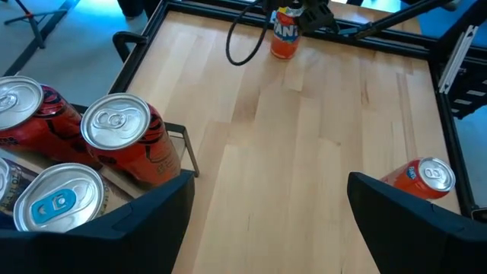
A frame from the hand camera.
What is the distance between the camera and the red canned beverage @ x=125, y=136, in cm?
19.5 cm

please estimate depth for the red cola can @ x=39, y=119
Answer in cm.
20.0 cm

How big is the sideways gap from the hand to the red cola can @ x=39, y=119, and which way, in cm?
left by 18.0 cm

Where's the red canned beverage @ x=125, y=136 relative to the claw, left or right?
left

